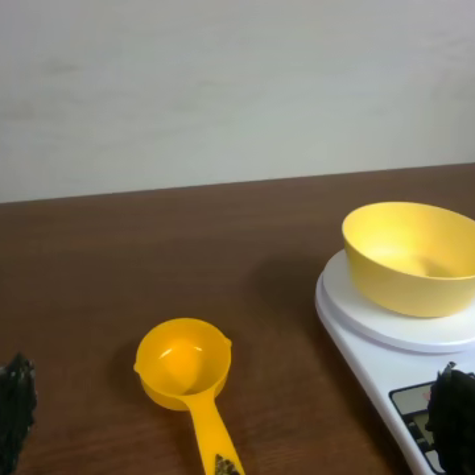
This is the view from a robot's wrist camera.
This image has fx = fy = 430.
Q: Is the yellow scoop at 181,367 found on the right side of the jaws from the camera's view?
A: nope
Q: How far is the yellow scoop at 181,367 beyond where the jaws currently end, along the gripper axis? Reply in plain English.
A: The approach depth from the fingertips to the yellow scoop at 181,367 is about 17.0 centimeters.
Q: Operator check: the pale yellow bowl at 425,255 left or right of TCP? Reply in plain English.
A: To center on the pale yellow bowl at 425,255, the arm must translate right.
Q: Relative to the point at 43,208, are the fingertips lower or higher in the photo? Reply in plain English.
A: In the photo, the fingertips appear lower than the point at 43,208.
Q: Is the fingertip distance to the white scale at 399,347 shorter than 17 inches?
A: yep
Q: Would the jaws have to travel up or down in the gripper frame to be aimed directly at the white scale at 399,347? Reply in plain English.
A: In the gripper's frame, the vertical direction toward the white scale at 399,347 is down.
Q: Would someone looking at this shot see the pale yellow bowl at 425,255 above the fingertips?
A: Yep.
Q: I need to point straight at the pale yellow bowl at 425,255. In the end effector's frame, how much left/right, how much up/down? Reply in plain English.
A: To line the gripper up with the pale yellow bowl at 425,255 in its own frame, it should move 16.7 centimeters to the right and 11.1 centimeters down.
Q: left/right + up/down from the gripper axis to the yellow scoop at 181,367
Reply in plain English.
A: The sideways and vertical offset from the gripper's axis to the yellow scoop at 181,367 is 4.3 centimeters to the left and 15.1 centimeters down.
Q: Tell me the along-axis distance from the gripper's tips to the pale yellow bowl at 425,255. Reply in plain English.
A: Depth-wise, along the approach, the pale yellow bowl at 425,255 lies in front of the fingers by 26.9 centimeters.
